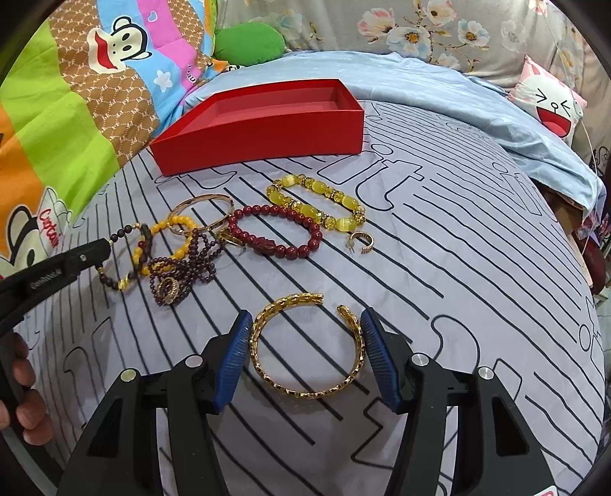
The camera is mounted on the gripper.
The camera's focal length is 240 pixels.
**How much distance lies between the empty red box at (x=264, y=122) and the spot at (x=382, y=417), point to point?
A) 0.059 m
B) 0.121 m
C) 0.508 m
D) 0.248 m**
D

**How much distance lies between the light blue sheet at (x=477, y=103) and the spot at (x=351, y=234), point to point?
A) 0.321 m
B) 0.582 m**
B

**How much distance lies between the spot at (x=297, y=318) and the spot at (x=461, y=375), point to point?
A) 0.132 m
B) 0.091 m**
B

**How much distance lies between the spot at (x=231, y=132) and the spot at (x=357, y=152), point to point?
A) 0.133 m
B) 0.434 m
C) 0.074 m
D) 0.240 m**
A

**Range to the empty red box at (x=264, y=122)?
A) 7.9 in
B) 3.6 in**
A

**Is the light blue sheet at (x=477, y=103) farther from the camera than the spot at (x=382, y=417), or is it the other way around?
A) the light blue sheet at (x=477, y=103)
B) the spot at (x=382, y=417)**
A

